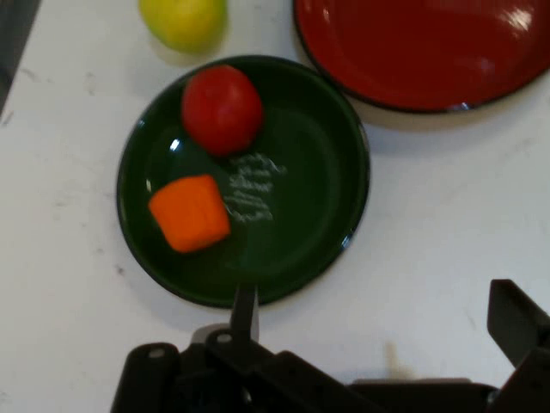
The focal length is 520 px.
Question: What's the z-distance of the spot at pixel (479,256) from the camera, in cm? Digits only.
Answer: 40.7

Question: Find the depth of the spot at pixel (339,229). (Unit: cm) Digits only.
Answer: 42.2

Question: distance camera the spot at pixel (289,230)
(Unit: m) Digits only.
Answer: 0.447

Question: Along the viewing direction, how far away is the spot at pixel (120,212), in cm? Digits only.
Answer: 46.0

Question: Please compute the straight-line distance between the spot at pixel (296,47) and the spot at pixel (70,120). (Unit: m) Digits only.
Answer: 0.240

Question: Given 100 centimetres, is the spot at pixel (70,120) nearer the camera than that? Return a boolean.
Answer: True

